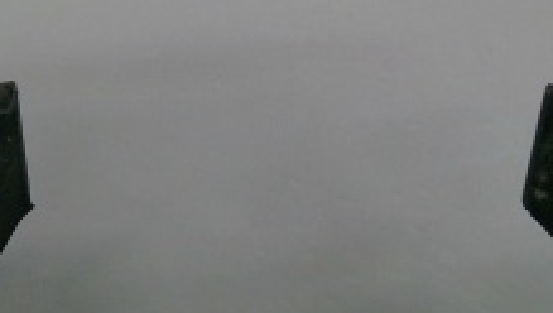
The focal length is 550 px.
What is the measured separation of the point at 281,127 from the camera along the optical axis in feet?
0.572

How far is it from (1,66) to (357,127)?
11.8 cm

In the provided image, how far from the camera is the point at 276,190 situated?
162 mm

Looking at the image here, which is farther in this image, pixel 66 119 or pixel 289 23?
pixel 289 23

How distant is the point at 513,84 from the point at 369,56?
0.163ft

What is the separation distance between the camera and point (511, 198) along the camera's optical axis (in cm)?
17.1

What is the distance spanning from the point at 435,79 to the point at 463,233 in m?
0.056

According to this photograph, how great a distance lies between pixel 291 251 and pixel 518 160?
0.258 ft

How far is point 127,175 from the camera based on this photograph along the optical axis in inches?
6.24

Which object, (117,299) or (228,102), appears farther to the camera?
(228,102)

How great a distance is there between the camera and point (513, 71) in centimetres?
19.9

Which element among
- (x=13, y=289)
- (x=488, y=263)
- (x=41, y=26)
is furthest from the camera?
(x=41, y=26)

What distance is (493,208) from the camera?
0.168 m

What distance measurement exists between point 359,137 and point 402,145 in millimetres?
13

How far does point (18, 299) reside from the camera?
135 millimetres

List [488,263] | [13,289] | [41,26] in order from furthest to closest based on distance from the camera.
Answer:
[41,26] > [488,263] > [13,289]

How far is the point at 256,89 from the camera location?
0.180 metres

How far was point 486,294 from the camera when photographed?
154 millimetres

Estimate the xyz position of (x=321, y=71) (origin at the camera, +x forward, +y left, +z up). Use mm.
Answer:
(188, -15, 29)

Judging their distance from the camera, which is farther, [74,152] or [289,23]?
[289,23]

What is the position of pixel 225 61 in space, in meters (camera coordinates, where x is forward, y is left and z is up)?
(0.185, 0.018, 0.032)

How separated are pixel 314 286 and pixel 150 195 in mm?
51

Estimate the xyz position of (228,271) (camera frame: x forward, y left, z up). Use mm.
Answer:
(148, 13, -30)
